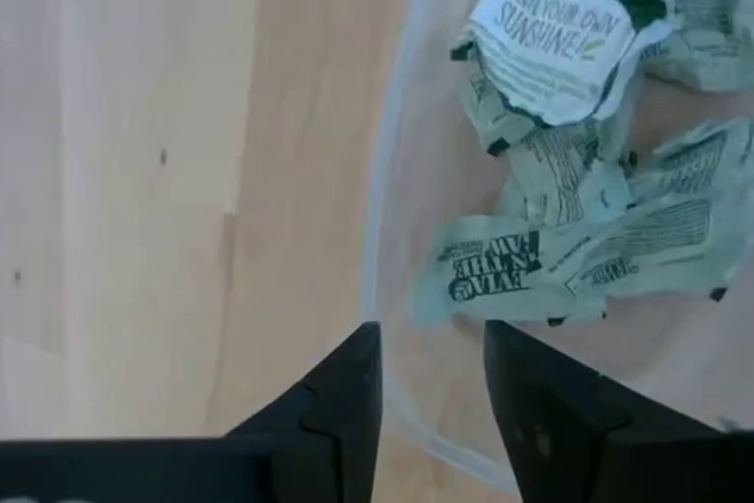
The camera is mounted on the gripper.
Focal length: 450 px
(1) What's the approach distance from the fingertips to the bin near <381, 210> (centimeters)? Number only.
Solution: 5.3
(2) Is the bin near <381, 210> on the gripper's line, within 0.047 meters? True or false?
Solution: true
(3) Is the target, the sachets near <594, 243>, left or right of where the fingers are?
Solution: right
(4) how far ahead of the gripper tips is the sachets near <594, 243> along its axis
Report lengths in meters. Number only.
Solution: 0.020
